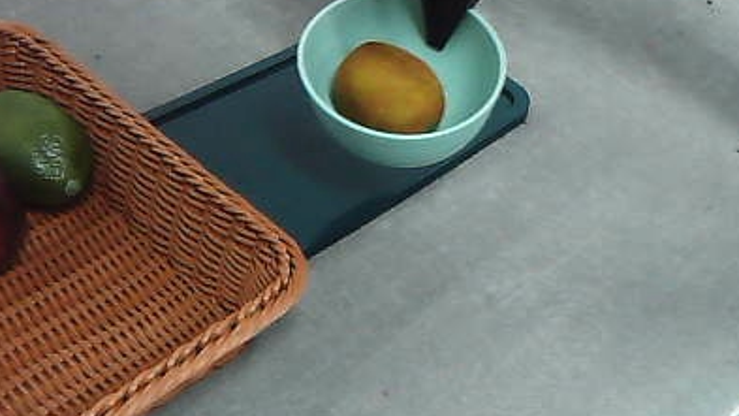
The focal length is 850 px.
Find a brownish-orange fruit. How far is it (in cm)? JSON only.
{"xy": [388, 87], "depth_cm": 54.8}
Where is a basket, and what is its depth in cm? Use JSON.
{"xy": [34, 249], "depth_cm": 49.0}
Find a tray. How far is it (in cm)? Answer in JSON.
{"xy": [269, 155], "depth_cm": 57.4}
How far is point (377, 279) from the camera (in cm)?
52.5
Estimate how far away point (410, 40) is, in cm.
58.4
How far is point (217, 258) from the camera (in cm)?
47.5
